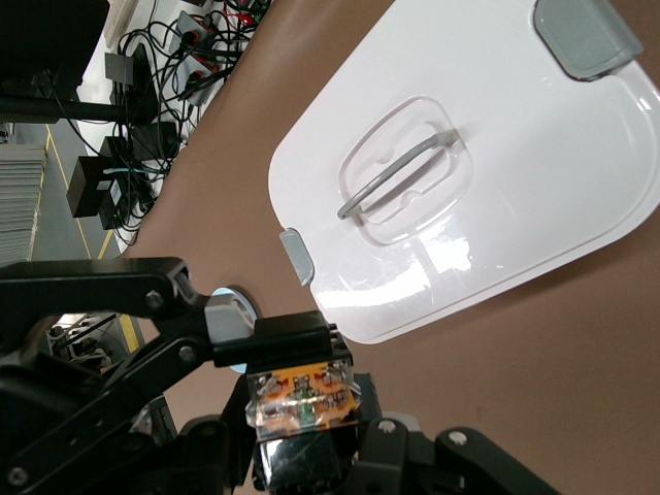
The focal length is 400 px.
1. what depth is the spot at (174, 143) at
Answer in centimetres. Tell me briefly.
It's 92.6 centimetres away.
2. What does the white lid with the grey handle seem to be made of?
Glossy plastic
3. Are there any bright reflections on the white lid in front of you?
Yes, glare from overhead lights
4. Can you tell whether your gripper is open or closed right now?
No, the view of the black arm parts doesn't make it clear whether the gripper is open or closed.
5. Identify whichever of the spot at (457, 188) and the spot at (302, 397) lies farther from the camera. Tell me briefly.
I think the spot at (457, 188).
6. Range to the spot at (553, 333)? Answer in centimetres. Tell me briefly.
41.6 centimetres from the camera.
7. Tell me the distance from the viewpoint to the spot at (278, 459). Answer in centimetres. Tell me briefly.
Depth: 11.8 centimetres.
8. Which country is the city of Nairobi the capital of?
Kenya
